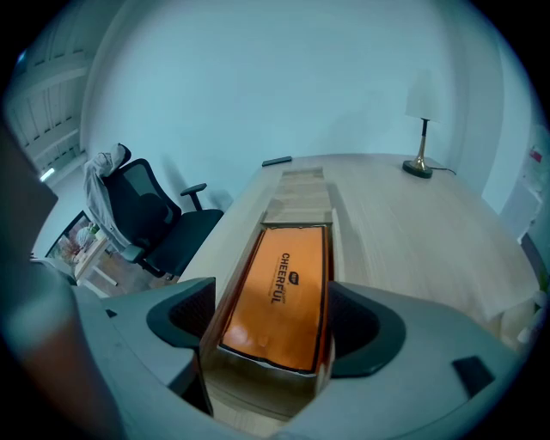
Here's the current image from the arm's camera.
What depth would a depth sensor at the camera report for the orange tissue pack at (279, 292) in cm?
11.0

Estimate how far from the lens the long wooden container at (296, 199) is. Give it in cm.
22.2

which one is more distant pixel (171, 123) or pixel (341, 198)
pixel (171, 123)

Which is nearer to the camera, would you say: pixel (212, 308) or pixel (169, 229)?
pixel (212, 308)

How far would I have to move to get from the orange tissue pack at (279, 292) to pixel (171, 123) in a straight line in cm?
117.1

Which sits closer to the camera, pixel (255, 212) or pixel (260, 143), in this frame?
pixel (255, 212)

